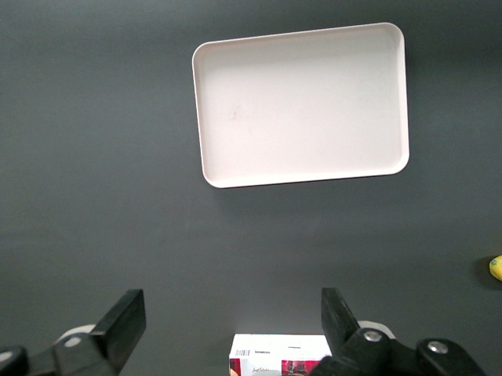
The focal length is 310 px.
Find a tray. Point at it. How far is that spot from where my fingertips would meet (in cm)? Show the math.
Where the fingertips would meet: pixel (230, 289), depth: about 16.3 cm
Tray: pixel (303, 106), depth: about 55.4 cm
Forward = object depth - fingertip depth = 55.4 - 16.3 = 39.1 cm
Right of the fingertips: about 10.5 cm
Down from the fingertips: about -20.9 cm
Distance = sqrt(forward^2 + right^2 + down^2) = sqrt(39.1^2 + 10.5^2 + (-20.9)^2) = 45.6 cm
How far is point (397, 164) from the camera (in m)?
0.555
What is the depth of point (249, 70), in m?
0.553
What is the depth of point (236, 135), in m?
0.568
